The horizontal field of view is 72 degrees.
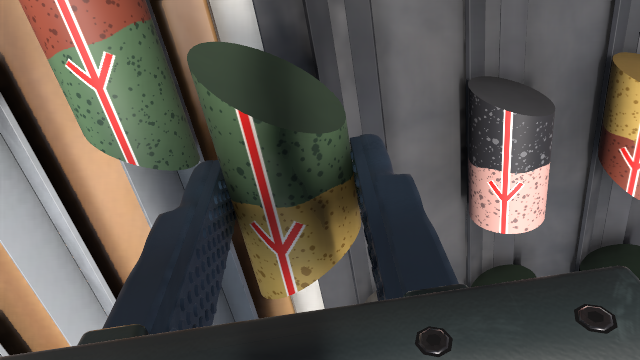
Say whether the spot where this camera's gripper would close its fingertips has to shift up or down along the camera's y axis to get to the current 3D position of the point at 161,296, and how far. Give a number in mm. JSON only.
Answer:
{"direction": "down", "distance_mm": 27}

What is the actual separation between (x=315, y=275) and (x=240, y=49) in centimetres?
7.6

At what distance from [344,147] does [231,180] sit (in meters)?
0.035

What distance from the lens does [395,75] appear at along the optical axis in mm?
239

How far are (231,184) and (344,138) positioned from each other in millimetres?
37

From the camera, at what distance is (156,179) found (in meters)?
0.230

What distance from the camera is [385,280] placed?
0.087 metres

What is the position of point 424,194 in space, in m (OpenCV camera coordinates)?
(0.066, 0.009, 0.279)

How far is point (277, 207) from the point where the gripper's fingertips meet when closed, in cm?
2.6

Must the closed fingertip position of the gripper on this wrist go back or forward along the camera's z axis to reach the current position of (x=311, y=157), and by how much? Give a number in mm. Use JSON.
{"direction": "back", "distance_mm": 29}

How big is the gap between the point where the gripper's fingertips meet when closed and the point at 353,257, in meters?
0.150

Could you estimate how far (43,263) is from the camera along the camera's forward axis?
0.245 metres

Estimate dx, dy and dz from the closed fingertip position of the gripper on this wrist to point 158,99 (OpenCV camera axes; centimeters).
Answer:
(-5.5, -3.0, 2.5)

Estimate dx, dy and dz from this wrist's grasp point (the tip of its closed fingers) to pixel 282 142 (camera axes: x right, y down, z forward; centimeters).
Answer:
(0.0, -0.8, -3.4)

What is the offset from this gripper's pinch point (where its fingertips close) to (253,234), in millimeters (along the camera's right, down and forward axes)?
(-11, 20, -13)

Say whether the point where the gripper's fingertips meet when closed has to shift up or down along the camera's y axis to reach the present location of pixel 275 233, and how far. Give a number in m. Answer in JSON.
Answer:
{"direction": "down", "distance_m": 0.019}

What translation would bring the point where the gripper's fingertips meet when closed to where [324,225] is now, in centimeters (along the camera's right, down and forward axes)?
(1.1, 1.6, -1.7)

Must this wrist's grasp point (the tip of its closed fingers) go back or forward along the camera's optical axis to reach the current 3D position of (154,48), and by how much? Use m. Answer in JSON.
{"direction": "forward", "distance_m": 0.022}

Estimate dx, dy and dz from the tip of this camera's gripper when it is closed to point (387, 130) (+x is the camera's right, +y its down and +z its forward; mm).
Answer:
(48, -26, 102)

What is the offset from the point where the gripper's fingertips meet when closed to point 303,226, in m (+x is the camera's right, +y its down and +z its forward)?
(0.005, 0.016, -0.020)
